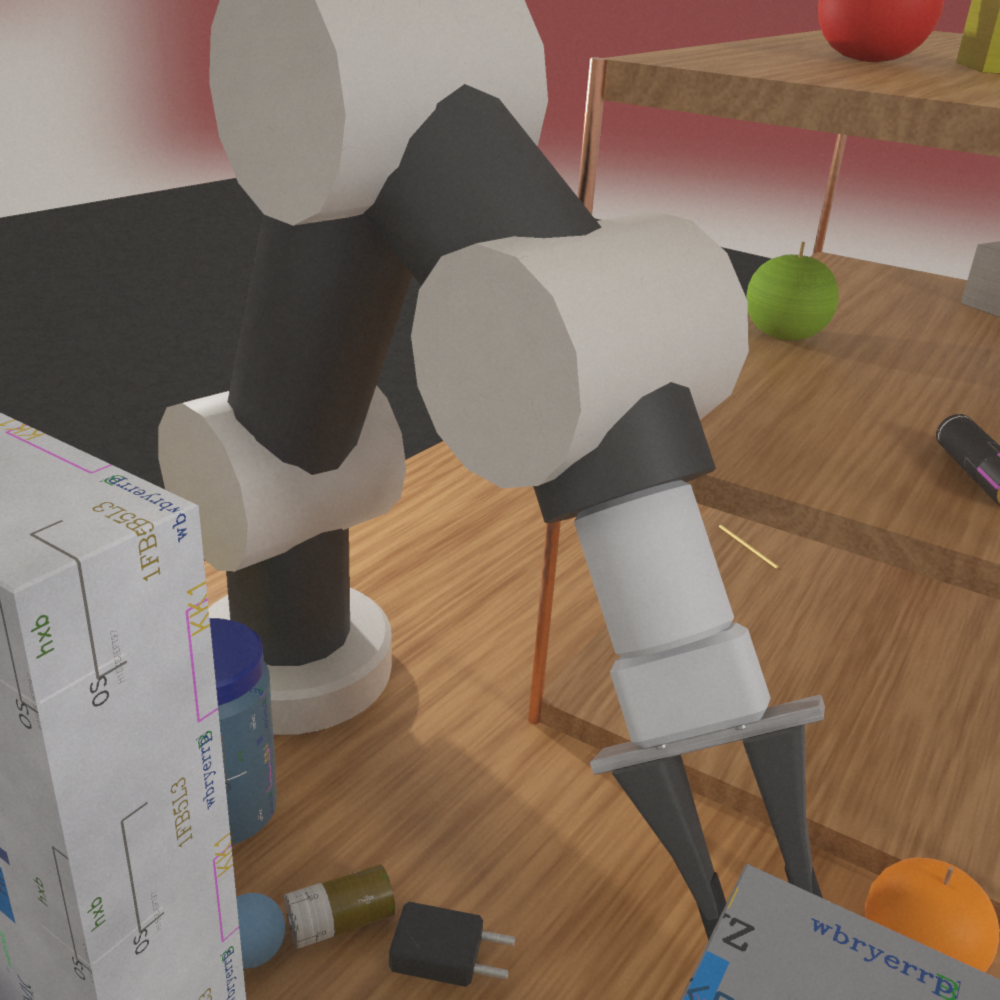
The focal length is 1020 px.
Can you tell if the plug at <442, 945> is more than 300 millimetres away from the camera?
yes
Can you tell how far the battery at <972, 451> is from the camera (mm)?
~529 millimetres
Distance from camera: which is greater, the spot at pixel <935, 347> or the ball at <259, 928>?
the spot at pixel <935, 347>
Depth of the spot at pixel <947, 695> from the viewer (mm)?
~678 millimetres
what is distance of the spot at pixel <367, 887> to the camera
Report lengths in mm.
~506 millimetres
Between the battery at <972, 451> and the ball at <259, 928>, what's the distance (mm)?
~425 millimetres
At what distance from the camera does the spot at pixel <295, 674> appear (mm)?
~630 millimetres
